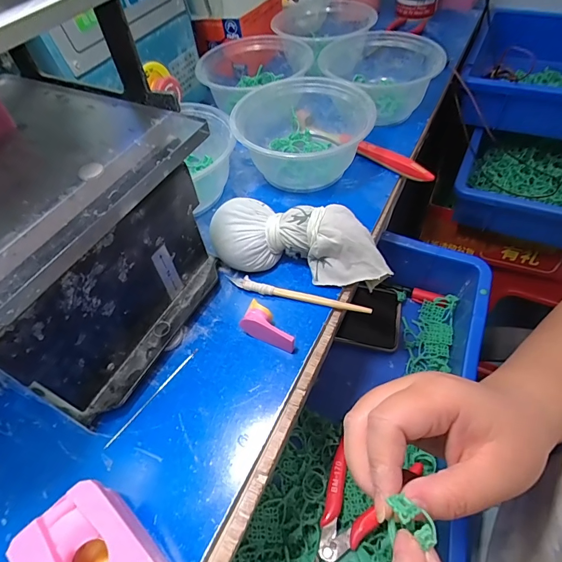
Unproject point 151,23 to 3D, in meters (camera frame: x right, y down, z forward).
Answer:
(-0.131, -0.261, 0.386)

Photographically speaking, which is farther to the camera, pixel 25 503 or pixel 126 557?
pixel 25 503

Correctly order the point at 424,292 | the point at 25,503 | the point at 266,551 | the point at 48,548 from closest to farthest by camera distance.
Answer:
the point at 48,548 → the point at 25,503 → the point at 266,551 → the point at 424,292

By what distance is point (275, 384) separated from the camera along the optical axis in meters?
0.271

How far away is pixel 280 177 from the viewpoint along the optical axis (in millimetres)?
384

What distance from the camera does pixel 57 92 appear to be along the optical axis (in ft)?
0.775

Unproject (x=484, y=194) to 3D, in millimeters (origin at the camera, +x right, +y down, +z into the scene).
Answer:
(277, -118, 521)

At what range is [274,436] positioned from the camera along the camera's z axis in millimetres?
253

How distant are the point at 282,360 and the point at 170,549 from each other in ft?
0.427

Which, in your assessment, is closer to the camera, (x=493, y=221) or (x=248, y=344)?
(x=248, y=344)

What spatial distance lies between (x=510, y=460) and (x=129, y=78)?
0.275m

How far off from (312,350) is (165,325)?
4.43 inches

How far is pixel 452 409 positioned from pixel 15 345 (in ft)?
0.706

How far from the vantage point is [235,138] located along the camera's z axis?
0.349 meters

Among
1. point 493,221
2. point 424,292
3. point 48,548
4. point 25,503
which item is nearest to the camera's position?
point 48,548

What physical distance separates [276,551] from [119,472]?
157 millimetres

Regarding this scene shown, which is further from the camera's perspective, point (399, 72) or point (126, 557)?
point (399, 72)

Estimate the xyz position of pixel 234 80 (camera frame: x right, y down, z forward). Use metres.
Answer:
(-0.066, -0.284, 0.542)

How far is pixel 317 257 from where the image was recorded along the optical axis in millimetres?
310

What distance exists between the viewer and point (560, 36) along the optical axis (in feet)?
2.063

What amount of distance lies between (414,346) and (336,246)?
196 mm

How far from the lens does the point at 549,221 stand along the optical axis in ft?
1.663

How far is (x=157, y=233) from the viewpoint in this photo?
25.2cm
